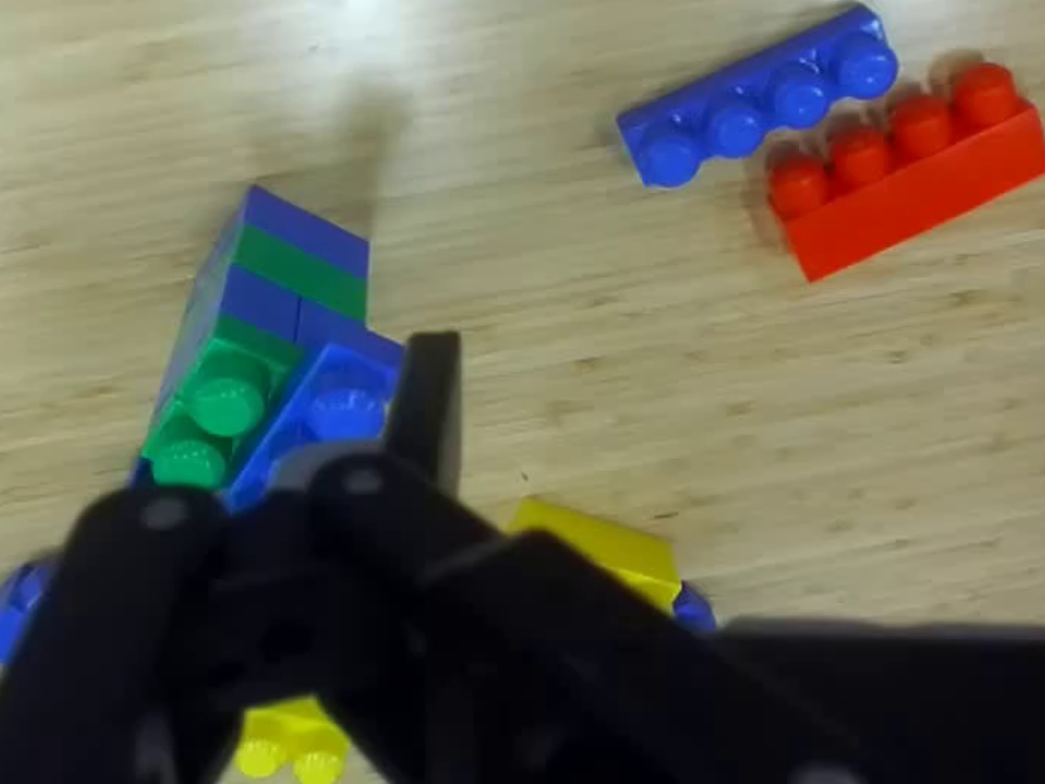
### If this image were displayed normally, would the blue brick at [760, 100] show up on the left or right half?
Right

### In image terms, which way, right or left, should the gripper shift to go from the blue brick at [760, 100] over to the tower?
Left

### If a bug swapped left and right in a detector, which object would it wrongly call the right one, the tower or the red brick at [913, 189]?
The tower

